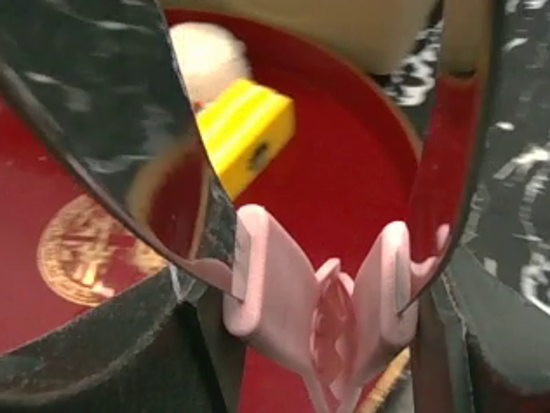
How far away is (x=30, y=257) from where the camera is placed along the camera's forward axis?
1.215 feet

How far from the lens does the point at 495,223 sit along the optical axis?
0.367 meters

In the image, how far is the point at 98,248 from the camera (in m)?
0.371

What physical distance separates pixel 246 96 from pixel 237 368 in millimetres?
268

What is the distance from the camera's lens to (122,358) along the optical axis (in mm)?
79

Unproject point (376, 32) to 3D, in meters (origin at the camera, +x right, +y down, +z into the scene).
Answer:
(0.055, -0.094, 0.398)

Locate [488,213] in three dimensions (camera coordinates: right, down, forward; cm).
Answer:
(10.7, 0.4, 37.1)

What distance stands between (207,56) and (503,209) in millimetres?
175

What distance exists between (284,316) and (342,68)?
30.4cm

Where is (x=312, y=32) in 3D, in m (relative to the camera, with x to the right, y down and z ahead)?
(0.022, -0.099, 0.422)

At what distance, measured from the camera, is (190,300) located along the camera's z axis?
10.0 centimetres

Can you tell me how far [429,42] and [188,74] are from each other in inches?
5.92

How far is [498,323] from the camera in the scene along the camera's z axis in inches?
3.46

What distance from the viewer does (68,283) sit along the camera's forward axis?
1.179 feet

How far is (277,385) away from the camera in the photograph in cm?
32.2

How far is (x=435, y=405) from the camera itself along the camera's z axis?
0.102 metres
